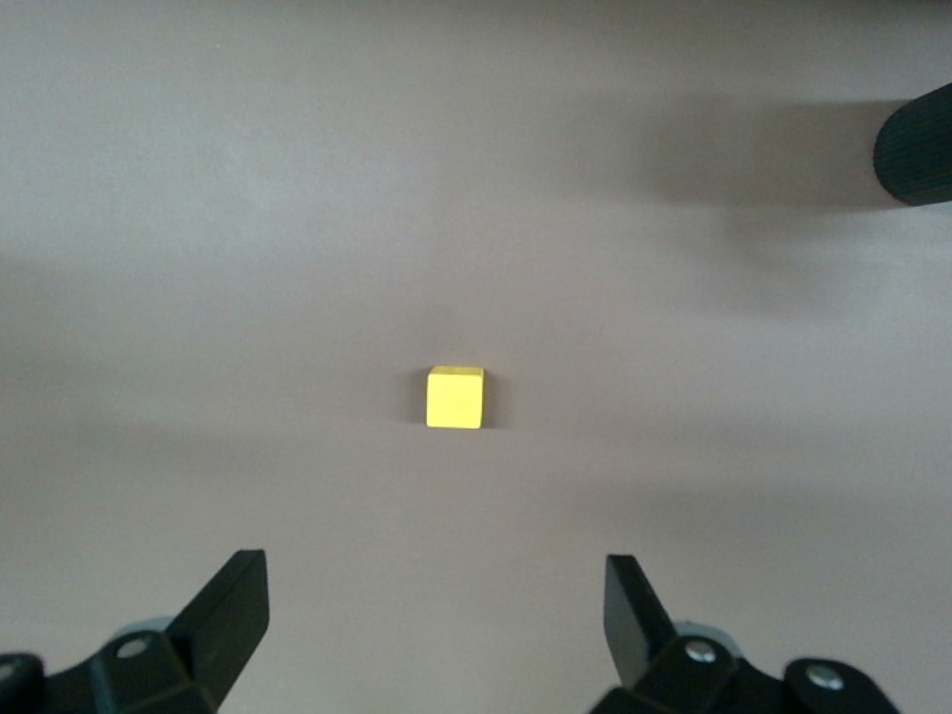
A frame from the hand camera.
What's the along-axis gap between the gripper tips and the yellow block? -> In the pointing direction, the distance still to close between the jaws and the yellow block is 356 millimeters.
